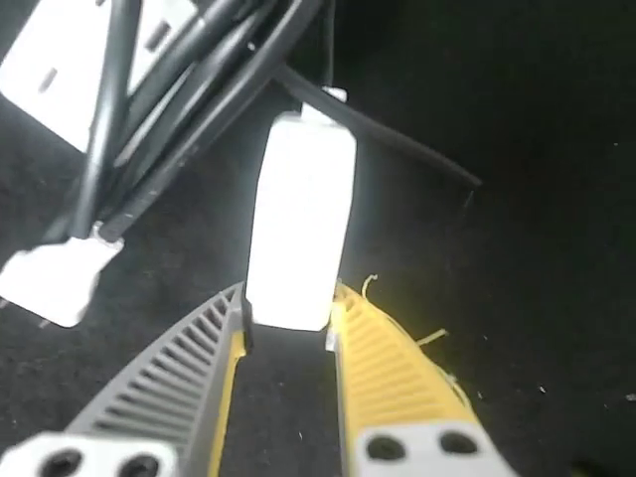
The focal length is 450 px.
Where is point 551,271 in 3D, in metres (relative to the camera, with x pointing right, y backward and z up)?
(0.075, -0.139, -0.012)

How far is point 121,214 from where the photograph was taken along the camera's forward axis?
11.0 centimetres

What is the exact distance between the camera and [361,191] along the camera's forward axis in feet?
0.410

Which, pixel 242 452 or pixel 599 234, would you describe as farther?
pixel 242 452

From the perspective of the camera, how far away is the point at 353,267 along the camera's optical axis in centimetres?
13.6

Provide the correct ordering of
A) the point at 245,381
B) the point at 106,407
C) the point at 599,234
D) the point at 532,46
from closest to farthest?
the point at 106,407 → the point at 532,46 → the point at 599,234 → the point at 245,381

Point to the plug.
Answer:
(299,238)

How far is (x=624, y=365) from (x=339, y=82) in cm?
14.1

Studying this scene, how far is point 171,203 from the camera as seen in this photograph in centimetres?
12.4

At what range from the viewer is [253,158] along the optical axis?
4.70 inches

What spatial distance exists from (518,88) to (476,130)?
0.014 m

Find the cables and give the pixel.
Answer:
(199, 71)

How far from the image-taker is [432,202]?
0.418ft

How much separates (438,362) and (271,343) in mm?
57

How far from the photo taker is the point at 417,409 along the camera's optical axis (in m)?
0.083

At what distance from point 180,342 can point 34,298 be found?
0.052m

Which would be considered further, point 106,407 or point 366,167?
point 366,167

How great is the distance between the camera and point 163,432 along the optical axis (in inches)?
3.10

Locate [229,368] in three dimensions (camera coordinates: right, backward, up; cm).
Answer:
(-1.7, -10.0, -3.0)
